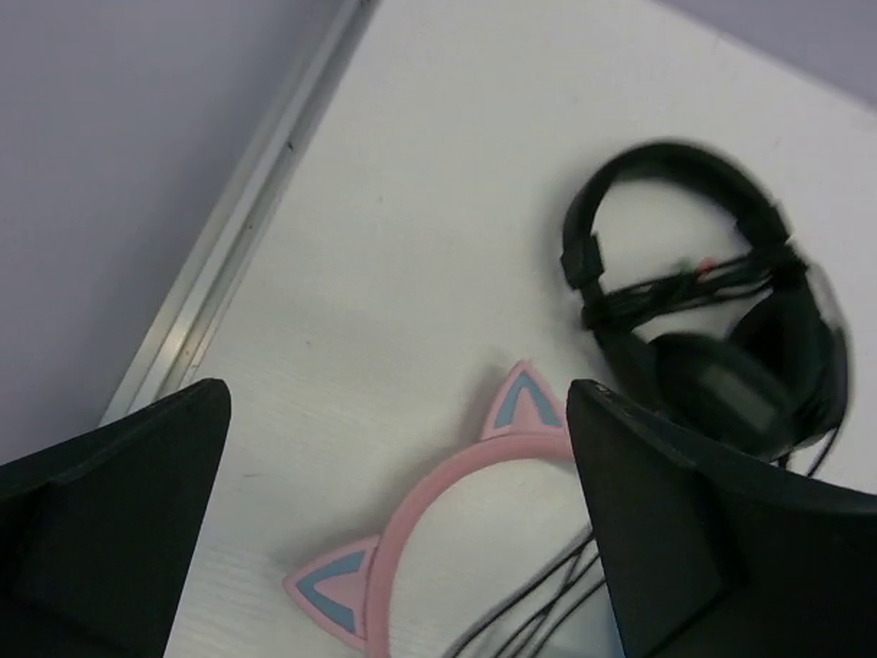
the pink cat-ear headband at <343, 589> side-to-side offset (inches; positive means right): -1.3
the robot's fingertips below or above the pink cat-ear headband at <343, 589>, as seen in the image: above
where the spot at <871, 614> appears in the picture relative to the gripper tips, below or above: below
